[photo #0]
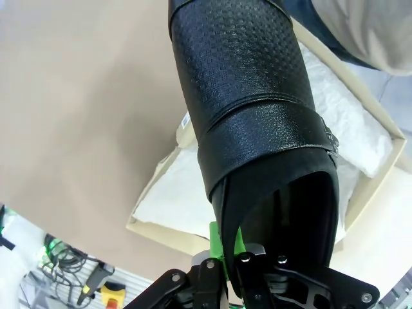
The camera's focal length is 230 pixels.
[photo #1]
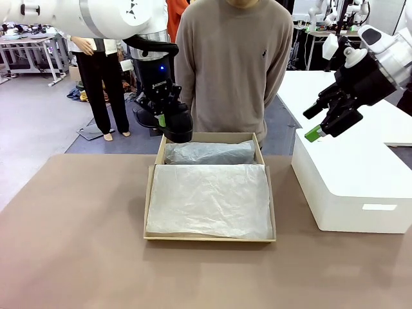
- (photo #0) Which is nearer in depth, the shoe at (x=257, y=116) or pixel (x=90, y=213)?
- The shoe at (x=257, y=116)
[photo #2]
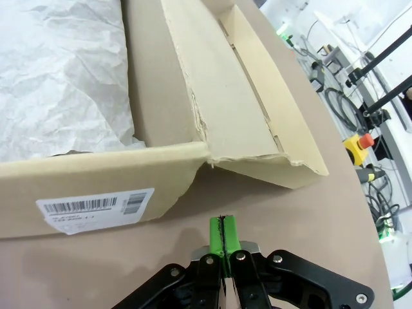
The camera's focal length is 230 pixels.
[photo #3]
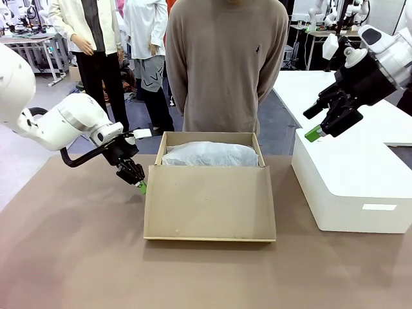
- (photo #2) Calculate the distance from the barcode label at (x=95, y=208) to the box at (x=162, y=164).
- Around 4.2 centimeters
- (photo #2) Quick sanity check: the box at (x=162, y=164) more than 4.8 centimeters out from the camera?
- Yes
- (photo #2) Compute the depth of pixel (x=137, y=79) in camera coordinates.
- Around 17.4 centimeters
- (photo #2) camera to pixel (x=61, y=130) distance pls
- Around 8.2 centimeters
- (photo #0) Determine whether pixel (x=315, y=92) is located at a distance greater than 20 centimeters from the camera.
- Yes
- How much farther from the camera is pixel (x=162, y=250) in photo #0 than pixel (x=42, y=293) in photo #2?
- 35.5 centimeters
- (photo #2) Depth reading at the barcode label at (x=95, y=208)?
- Around 9.4 centimeters
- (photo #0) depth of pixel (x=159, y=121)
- Around 38.0 centimeters
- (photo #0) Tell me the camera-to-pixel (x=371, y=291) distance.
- Around 6.5 centimeters
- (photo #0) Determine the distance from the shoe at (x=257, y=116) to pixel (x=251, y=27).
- Around 4.5 centimeters
